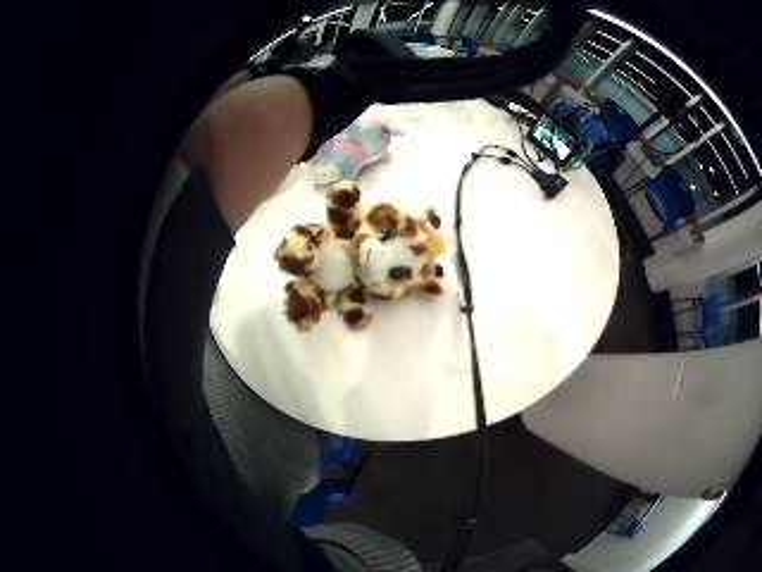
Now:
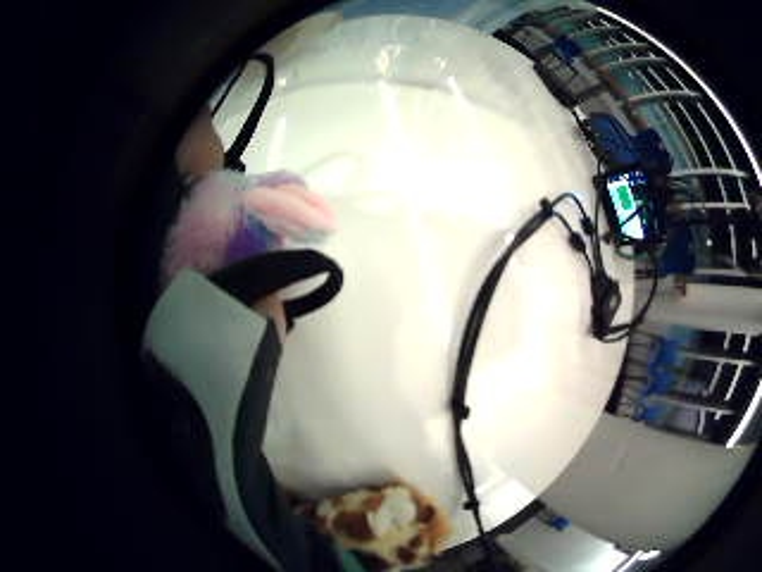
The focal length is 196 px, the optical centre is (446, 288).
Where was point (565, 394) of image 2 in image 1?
[546, 229]
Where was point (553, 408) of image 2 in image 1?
[539, 235]
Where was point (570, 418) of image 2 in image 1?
[568, 256]
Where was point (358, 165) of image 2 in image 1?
[399, 140]
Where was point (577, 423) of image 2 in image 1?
[583, 268]
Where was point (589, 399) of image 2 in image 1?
[584, 250]
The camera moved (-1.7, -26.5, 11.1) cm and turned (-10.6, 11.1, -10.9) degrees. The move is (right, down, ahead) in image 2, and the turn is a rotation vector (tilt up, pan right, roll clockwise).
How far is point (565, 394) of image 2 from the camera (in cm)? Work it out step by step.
In image 1: (546, 229)
Lens distortion: too large to triangulate
Estimated depth: about 19.5 cm
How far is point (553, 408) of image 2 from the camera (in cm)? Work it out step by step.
In image 1: (539, 235)
Lens distortion: too large to triangulate
Estimated depth: about 18.6 cm
